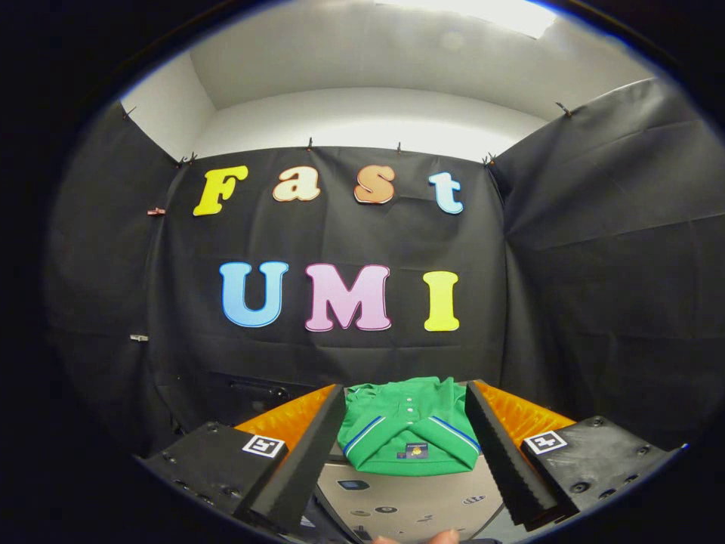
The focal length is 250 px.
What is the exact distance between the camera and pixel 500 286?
3.309 ft

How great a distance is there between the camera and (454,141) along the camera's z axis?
135.4cm

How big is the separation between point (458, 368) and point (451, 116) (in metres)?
2.002

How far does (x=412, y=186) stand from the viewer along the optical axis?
1.181m

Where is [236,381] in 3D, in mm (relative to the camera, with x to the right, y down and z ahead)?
(-371, 339, 565)

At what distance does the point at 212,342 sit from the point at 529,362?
136.5cm

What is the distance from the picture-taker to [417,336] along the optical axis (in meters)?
1.001

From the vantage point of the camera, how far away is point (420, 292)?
1052 mm

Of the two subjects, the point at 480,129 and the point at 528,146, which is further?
the point at 480,129

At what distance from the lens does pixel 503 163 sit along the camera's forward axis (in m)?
1.039

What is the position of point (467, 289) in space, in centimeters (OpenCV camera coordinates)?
(46.9, 9.0, 103.4)

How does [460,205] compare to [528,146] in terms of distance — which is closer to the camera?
[528,146]

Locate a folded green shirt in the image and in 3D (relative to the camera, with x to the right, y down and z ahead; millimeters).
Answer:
[407,431], at (52, 261, 278)

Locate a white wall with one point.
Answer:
[370, 112]

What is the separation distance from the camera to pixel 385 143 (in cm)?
127.6

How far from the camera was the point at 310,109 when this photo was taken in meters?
1.411

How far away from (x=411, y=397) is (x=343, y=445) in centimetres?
17.6

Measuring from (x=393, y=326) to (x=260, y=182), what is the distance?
104.4cm
